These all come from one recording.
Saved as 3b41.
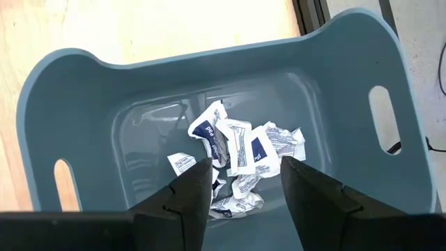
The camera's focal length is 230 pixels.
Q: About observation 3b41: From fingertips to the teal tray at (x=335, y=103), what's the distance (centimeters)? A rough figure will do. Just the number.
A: 12
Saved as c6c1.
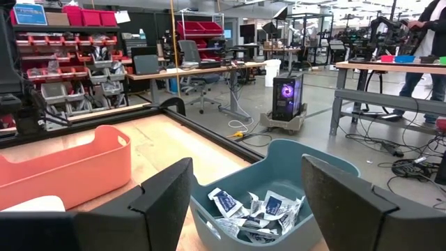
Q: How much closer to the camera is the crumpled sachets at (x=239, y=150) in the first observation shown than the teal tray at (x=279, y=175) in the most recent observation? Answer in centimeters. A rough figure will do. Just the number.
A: 21
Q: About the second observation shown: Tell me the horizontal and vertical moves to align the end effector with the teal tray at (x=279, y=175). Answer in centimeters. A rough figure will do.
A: 8 right; 16 down
